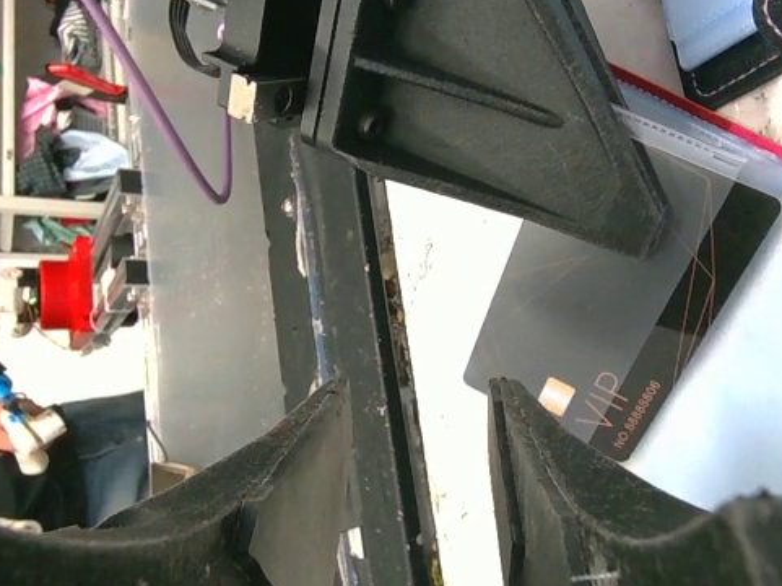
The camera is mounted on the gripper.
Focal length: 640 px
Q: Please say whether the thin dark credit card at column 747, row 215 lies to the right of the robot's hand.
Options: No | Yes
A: Yes
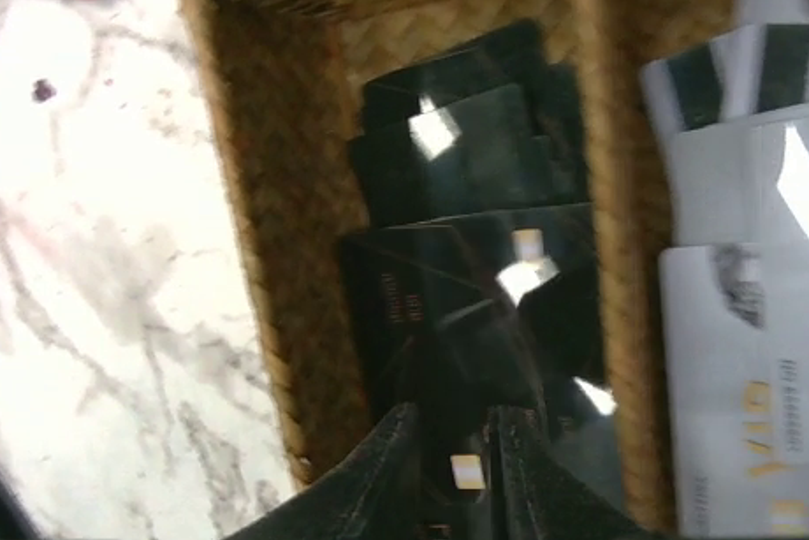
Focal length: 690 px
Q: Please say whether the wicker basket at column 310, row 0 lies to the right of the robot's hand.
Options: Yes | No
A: No
